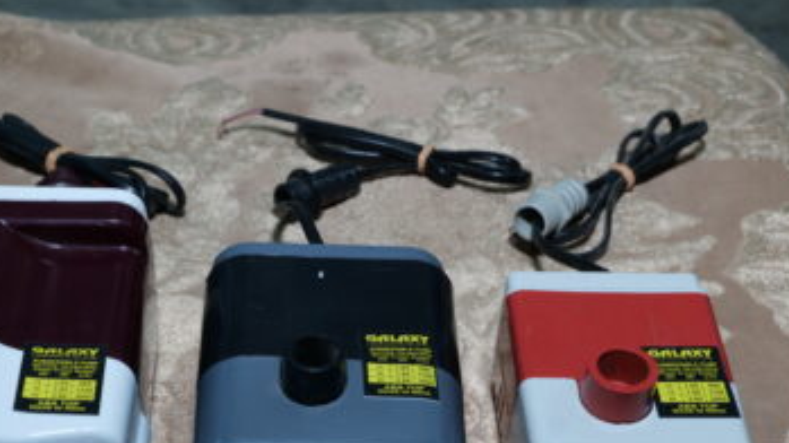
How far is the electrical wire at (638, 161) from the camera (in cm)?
56.3
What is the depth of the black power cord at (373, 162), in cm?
57.1
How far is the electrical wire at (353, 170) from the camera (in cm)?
57.1
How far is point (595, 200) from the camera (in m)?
0.551
